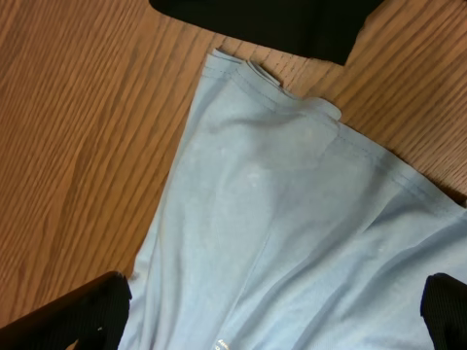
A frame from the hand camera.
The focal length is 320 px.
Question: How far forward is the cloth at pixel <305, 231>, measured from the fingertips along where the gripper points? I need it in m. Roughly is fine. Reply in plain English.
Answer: In the gripper's forward direction, the gap from the tips to the cloth at pixel <305, 231> measures 0.15m.

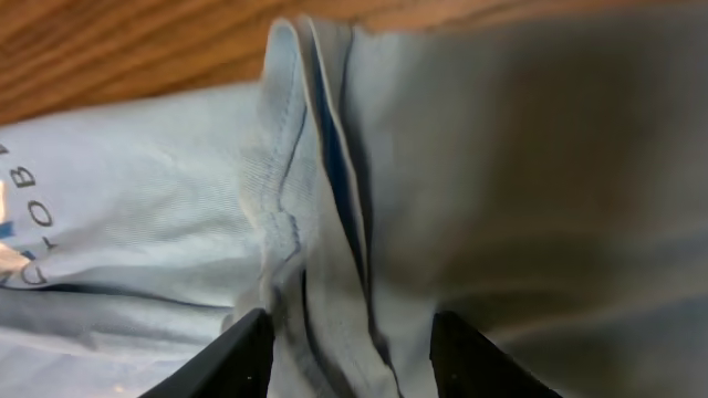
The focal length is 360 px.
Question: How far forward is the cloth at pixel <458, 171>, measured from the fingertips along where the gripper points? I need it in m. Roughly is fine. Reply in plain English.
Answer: In the gripper's forward direction, the gap from the tips to the cloth at pixel <458, 171> measures 0.03m.

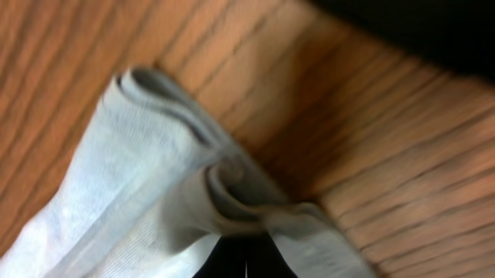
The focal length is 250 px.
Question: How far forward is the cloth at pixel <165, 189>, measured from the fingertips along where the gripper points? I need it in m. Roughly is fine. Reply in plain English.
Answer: In the gripper's forward direction, the gap from the tips to the cloth at pixel <165, 189> measures 0.01m.

